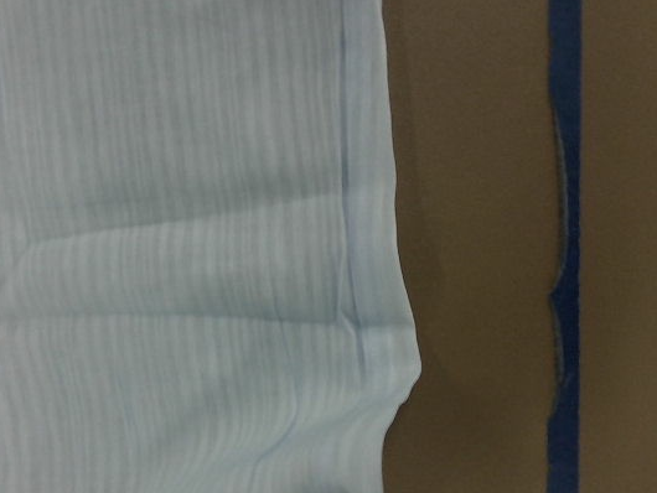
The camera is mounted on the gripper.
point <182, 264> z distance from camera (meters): 0.19
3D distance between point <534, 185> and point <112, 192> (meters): 0.14
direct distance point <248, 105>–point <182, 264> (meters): 0.06
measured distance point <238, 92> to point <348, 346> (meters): 0.09
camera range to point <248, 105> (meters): 0.18
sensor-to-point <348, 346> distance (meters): 0.19
